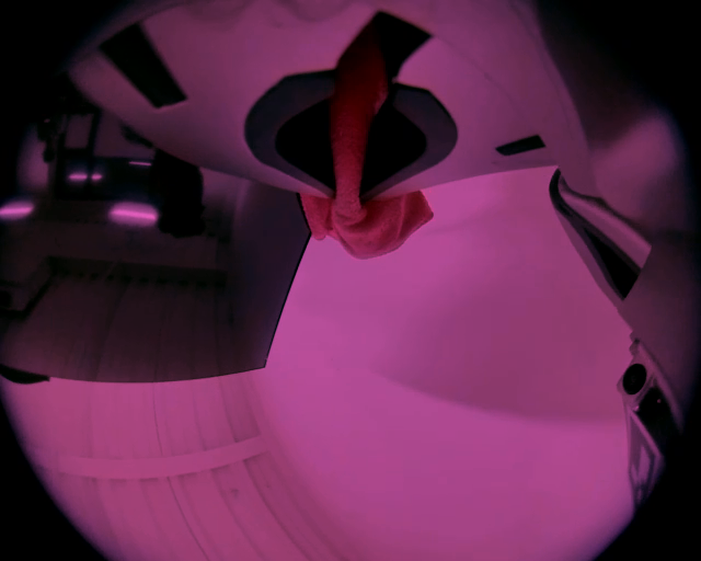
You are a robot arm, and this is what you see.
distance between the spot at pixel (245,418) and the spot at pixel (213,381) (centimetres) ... 37.8
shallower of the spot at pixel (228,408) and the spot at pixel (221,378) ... spot at pixel (228,408)
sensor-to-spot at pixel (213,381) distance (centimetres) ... 94.6
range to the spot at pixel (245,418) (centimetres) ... 88.3
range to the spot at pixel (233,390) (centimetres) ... 99.2
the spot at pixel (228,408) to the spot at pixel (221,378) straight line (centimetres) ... 24.5
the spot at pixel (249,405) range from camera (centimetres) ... 90.0
